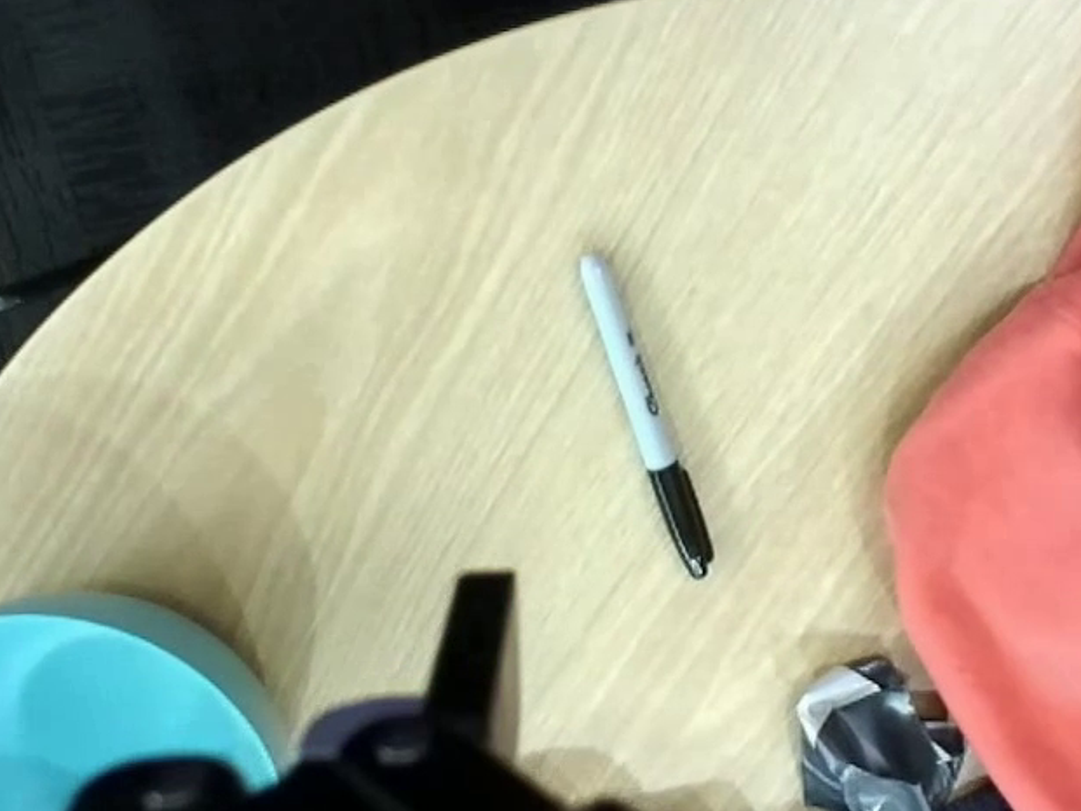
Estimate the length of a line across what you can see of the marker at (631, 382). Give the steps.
Physical span ~ 13.3 cm
Endpoints: (584, 257), (705, 575)
Apparent span = sqrt((705 - 584)**2 + (575 - 257)**2) = 340 px
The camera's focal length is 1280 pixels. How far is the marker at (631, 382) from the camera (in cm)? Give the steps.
Distance from the camera = focal length * physical span / apparent span = 1280 * 13.3 / 340 = 50.1 cm
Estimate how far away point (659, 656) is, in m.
0.527
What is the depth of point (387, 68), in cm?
114.1
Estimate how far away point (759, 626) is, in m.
0.521
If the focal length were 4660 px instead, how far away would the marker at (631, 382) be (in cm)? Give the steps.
Distance from the camera = focal length * physical span / apparent span = 4660 * 13.3 / 340 = 182.3 cm
